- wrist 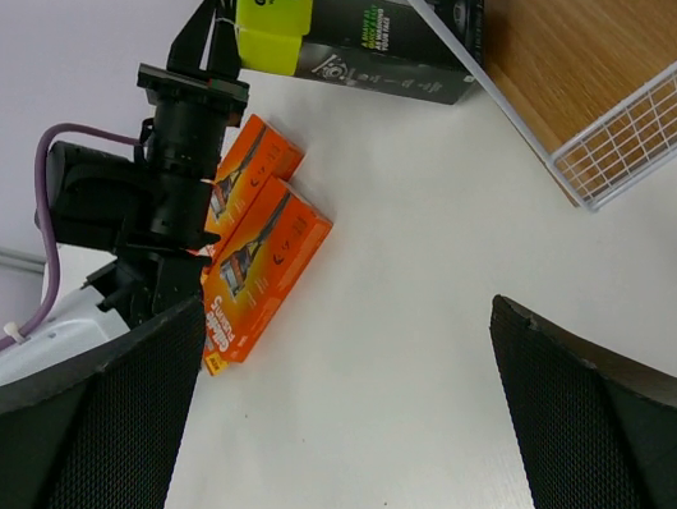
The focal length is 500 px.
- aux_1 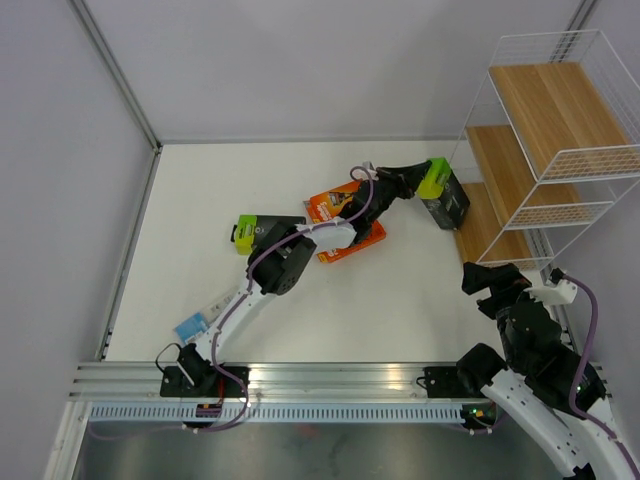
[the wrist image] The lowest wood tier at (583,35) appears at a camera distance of 0.349 m.
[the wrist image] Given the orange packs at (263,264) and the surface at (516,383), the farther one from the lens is the orange packs at (263,264).
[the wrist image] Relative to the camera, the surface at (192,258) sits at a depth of 0.400 m.
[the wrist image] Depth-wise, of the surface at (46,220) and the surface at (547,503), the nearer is the surface at (547,503).
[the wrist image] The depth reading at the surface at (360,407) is 0.406 m.
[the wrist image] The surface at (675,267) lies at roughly 0.286 m from the camera.
